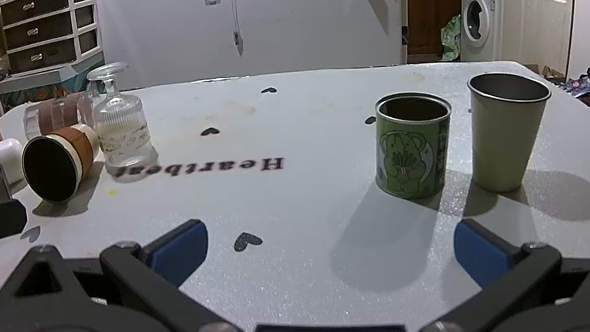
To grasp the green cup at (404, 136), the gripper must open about 6.5 cm.
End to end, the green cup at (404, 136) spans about 10.6 cm.
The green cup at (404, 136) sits 33.5 cm from the camera.
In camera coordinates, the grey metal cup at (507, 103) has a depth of 30.5 cm.
